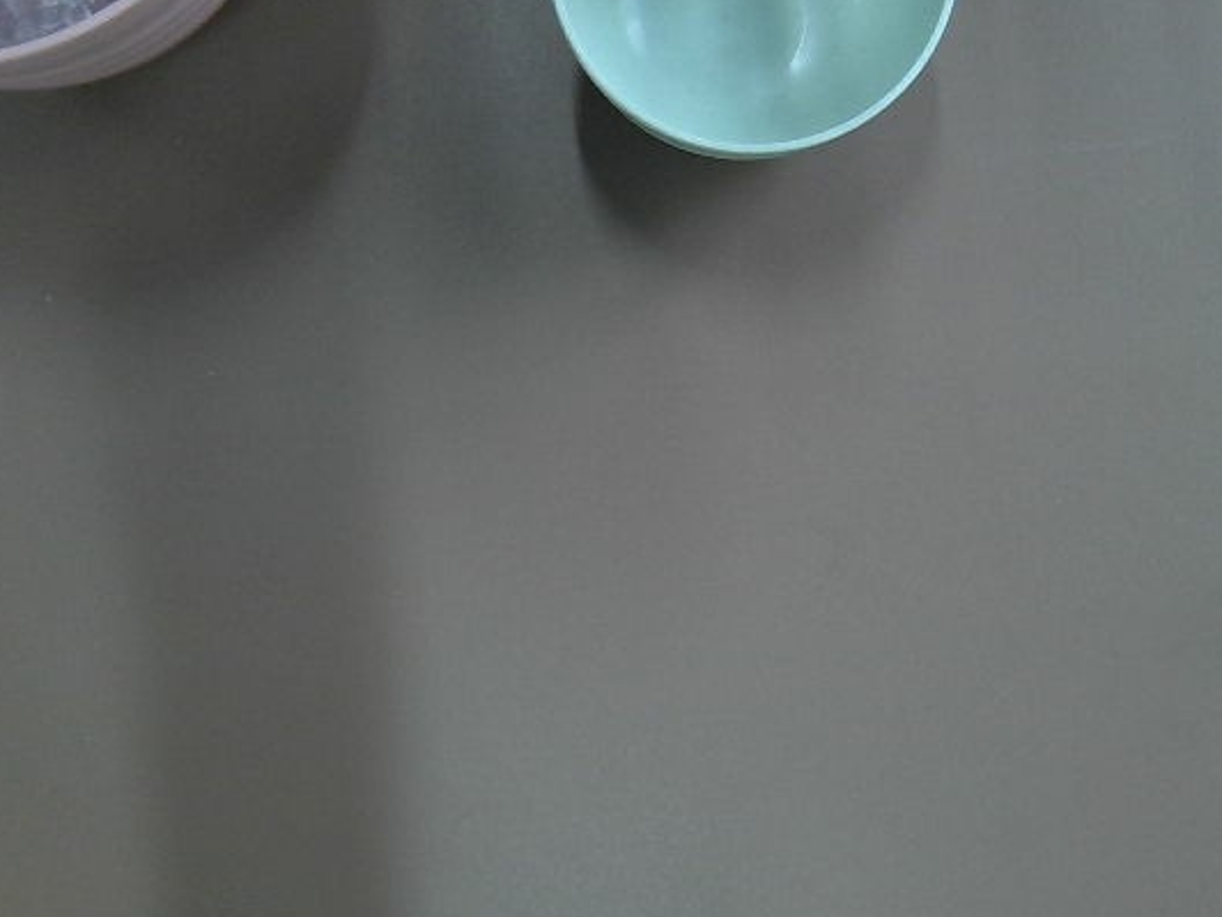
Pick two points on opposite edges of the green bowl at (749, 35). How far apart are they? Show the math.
Physical size ≈ 12.2 cm
Edge pixels: (566, 36), (940, 36)
Size in pixels = 940 - 566 = 374 px
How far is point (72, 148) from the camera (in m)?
0.40
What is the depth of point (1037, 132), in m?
0.40
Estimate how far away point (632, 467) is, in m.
0.40
